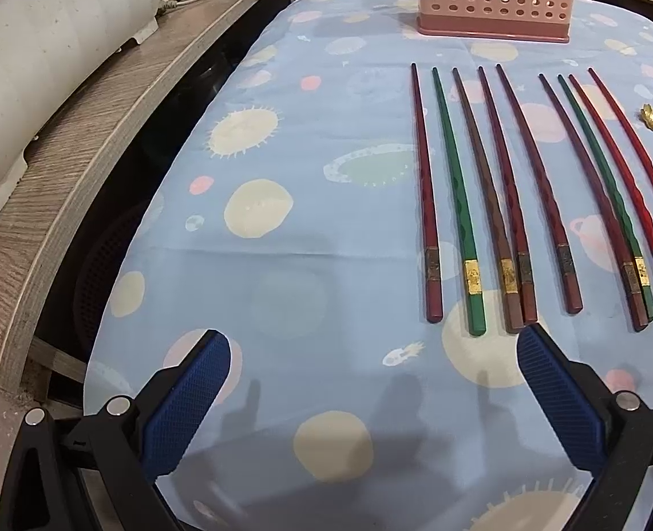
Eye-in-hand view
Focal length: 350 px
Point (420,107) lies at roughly 24 cm from the camera.
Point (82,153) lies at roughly 20 cm from the camera.
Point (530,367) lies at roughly 10 cm from the camera.
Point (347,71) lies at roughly 29 cm from the camera.
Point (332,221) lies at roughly 21 cm from the camera.
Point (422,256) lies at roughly 18 cm from the camera.
